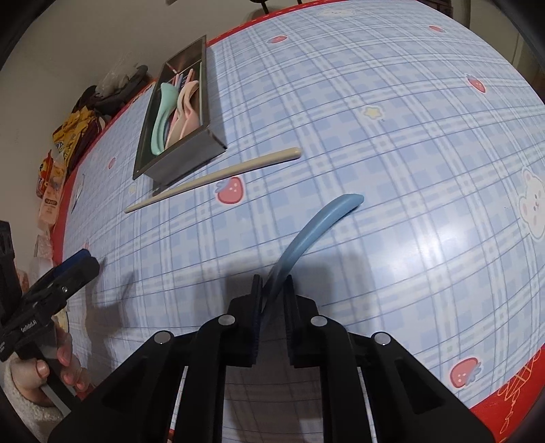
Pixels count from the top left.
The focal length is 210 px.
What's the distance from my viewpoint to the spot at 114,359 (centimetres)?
18.3 centimetres
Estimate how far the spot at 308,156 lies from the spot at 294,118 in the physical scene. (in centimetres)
4.4 centimetres
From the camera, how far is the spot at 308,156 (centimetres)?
15.0 centimetres
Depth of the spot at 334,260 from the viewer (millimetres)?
125 millimetres
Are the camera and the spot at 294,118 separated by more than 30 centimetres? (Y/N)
N
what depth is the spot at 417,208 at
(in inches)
4.4 inches
